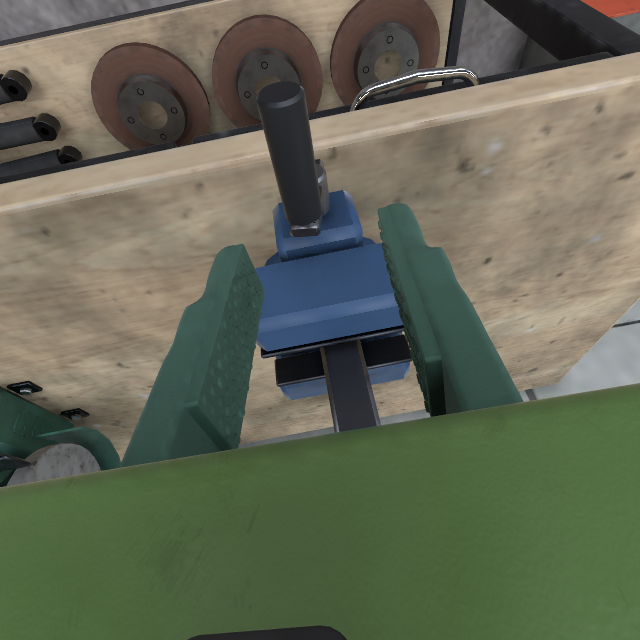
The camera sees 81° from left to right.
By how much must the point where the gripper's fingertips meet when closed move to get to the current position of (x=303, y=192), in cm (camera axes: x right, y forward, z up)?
(-0.7, 5.0, 3.5)

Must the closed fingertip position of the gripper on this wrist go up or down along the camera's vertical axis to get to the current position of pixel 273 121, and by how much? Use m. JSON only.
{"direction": "up", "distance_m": 0.056}

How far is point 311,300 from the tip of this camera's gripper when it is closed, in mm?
89

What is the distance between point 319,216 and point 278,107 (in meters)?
0.065

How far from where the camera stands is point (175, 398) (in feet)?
0.264

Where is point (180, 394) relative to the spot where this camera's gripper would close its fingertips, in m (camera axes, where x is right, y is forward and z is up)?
(-0.029, -0.062, -0.048)

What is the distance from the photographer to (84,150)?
0.874 meters

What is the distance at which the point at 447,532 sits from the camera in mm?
38

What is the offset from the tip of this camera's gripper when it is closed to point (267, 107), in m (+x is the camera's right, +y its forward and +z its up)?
(-0.021, 0.015, 0.060)

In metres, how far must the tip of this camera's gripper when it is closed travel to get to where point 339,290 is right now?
0.091

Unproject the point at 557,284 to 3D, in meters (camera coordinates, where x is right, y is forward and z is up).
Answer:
(0.313, 0.488, 0.047)

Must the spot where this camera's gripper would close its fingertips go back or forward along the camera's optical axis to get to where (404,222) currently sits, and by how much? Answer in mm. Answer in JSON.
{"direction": "back", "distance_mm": 32}

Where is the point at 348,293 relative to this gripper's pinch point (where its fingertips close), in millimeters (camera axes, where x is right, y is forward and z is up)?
(19, 86, -15)

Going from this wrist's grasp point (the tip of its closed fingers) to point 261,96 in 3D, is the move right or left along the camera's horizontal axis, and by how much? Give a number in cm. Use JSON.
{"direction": "left", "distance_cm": 2.4}

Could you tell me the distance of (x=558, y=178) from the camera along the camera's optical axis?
34.4 centimetres

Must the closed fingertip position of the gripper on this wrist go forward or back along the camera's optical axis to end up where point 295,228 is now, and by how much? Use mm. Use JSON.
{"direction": "forward", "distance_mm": 72}

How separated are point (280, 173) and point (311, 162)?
0.016 m

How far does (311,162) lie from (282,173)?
0.051ft

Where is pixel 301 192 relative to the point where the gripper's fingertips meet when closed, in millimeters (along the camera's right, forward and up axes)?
(-8, 50, 35)

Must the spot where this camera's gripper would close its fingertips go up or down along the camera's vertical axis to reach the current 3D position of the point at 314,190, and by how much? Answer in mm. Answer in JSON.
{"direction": "up", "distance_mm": 38}
